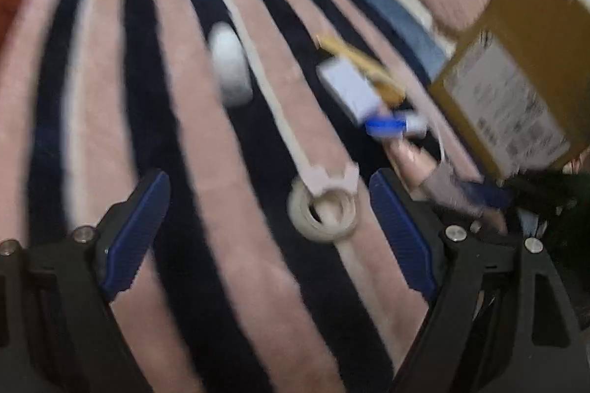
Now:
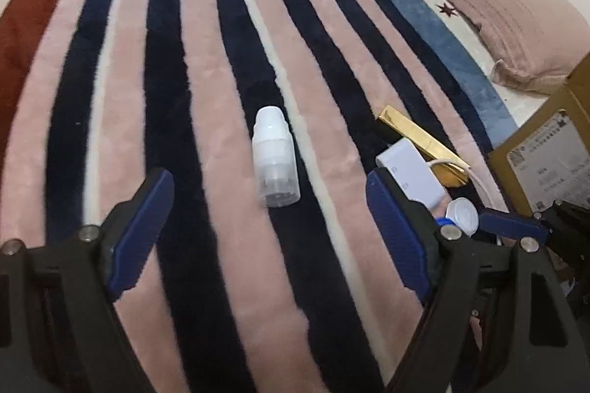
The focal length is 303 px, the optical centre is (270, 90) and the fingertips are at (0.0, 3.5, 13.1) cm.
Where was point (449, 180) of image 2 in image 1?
[388, 96]
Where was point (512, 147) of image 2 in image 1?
[447, 74]
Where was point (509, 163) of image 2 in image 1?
[446, 88]
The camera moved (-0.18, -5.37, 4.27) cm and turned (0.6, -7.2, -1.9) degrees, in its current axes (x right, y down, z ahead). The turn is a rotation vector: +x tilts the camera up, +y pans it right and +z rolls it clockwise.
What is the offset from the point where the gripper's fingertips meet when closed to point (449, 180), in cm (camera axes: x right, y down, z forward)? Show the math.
Same point in image 1: (388, 96)
Lens distortion: too large to triangulate
Estimated depth ≈ 19.1 cm
Right of the camera ≈ 13.4 cm
Down from the camera ≈ 6.7 cm
From the fingertips = (right, down, depth) - fingertips = (13.4, 6.7, 19.1) - (0.0, 3.5, 13.1) = (13.4, 3.2, 6.0) cm
If I closed now, would that point be between the fingertips? no
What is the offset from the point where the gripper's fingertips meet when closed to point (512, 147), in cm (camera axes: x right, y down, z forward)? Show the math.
Same point in image 1: (447, 74)
Lens distortion: too large to triangulate
Estimated depth ≈ 19.3 cm
Right of the camera ≈ 20.7 cm
Down from the camera ≈ 4.9 cm
From the fingertips = (right, down, depth) - fingertips = (20.7, 4.9, 19.3) - (0.0, 3.5, 13.1) = (20.7, 1.4, 6.2) cm
If I closed now, would that point be between the fingertips? no
